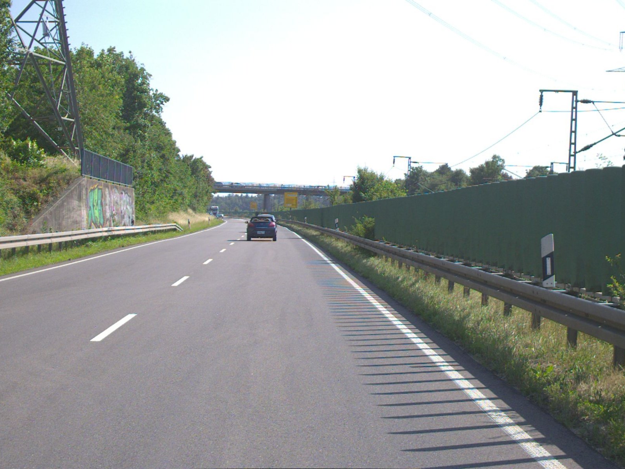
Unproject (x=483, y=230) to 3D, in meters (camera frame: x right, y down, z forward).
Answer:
(2.70, -0.07, 21.16)

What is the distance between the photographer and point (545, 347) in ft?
48.6

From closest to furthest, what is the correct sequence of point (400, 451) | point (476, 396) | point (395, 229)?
point (400, 451) < point (476, 396) < point (395, 229)

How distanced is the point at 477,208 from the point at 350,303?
2.68m

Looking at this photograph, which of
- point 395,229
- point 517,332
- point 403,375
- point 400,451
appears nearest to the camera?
point 400,451

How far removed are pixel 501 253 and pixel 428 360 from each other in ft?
18.9

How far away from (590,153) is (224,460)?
49951mm

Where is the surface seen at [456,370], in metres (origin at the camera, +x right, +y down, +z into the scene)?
(1.42, 1.34, 13.27)

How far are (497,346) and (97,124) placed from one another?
2121 inches

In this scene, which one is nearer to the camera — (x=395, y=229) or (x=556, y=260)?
(x=556, y=260)

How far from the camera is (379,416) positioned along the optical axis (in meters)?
10.4

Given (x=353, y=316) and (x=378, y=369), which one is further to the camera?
(x=353, y=316)

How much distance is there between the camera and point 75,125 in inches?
2487

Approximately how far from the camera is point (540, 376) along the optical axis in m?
12.5

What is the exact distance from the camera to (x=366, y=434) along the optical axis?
941 centimetres

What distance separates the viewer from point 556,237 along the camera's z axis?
15.7 m

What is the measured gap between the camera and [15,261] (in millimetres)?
34293

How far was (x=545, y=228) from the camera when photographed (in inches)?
637

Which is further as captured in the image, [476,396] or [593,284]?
[593,284]

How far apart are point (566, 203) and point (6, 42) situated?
35779mm

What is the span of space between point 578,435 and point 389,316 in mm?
10254

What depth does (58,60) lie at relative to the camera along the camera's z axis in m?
68.6

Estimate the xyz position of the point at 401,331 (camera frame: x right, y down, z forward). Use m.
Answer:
(1.17, 1.26, 17.55)
